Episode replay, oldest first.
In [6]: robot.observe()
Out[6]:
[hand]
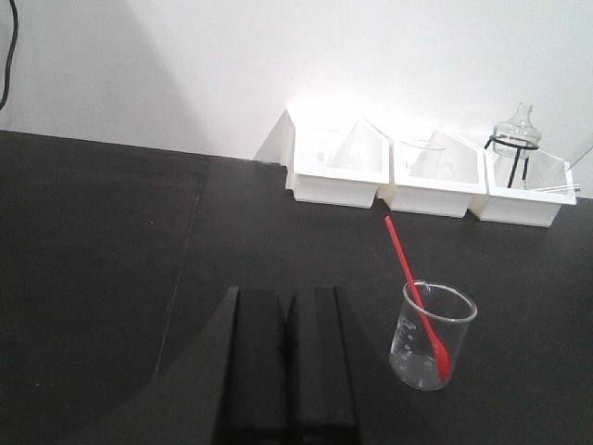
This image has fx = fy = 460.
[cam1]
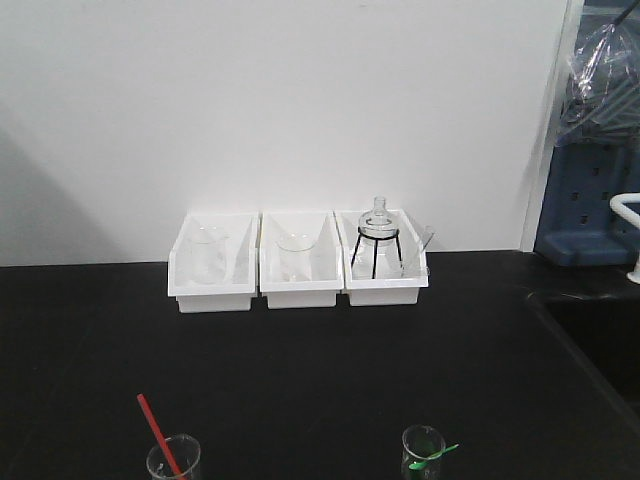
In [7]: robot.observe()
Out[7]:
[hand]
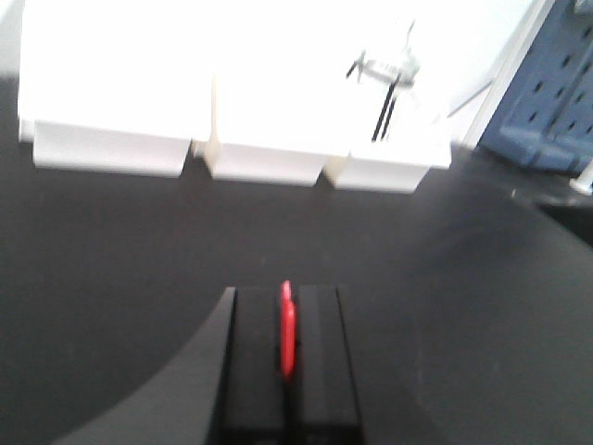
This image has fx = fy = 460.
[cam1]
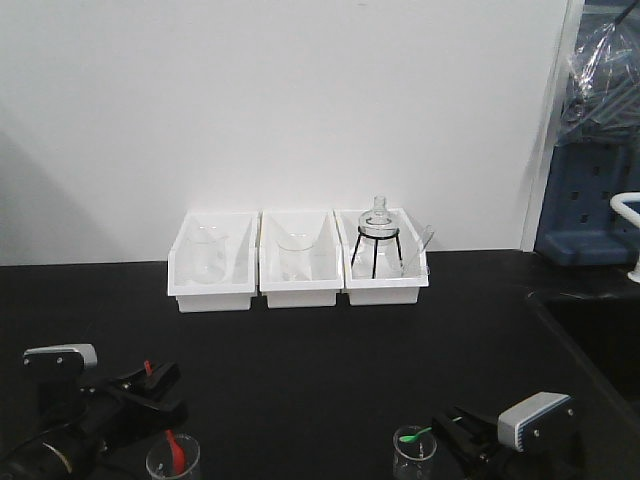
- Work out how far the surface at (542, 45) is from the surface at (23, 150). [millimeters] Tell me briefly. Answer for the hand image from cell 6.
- 961 millimeters
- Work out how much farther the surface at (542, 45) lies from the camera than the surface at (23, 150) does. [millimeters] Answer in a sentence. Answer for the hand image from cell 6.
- The surface at (542, 45) is 120 millimeters farther back.
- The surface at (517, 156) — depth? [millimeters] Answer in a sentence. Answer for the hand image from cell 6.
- The depth is 770 millimeters.
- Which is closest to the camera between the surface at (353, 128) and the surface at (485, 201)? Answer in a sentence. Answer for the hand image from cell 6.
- The surface at (485, 201) is closest.
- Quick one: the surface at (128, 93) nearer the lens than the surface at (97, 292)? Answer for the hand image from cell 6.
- nope
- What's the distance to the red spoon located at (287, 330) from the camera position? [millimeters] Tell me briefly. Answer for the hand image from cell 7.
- About 95 millimeters from the camera.
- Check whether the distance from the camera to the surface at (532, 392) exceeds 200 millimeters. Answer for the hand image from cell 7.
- yep
